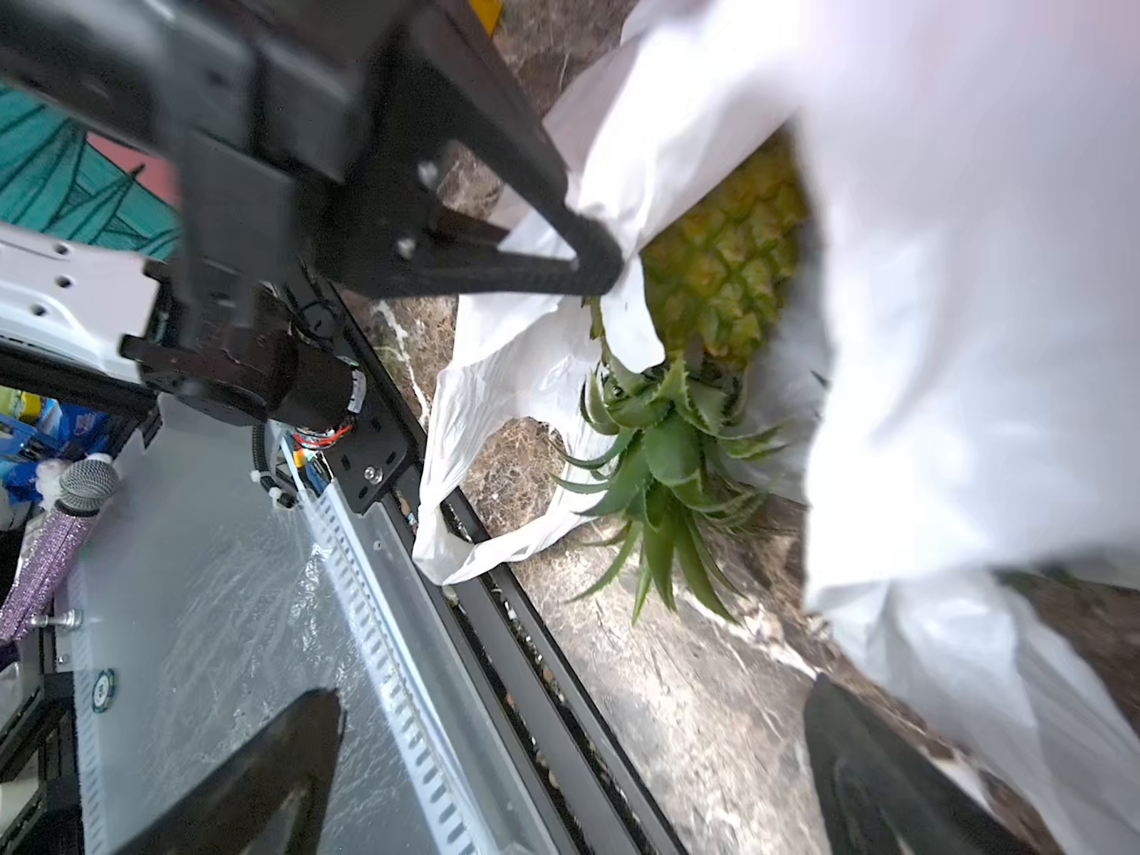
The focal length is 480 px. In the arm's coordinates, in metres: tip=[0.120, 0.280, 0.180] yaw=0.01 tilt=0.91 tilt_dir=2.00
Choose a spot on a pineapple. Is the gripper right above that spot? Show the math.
Pineapple: at (732, 245)
Going straight down, the gripper lands at: (725, 661)
Error right in the picture ≈ 0.035 m
Error up in the picture ≈ 0.139 m
Picture right, in the arm's axes = (cos(yaw), sin(yaw)) = (cos(0.01), sin(0.01)) = (1.000, 0.010)
Picture up, in the arm's axes = (-sin(yaw), cos(yaw)) = (-0.010, 1.000)
Move = error right × picture right + error up × picture up = 0.035 × (1.000, 0.010) + 0.139 × (-0.010, 1.000) = (0.034, 0.139) m
Target = tip + move = (0.120, 0.280) + (0.034, 0.139) = (0.154, 0.419) m
Length of the move = √(0.034² + 0.139²) = 0.143 m
Lined up (within 0.02 m)? 0.143 ≥ 0.02, so no
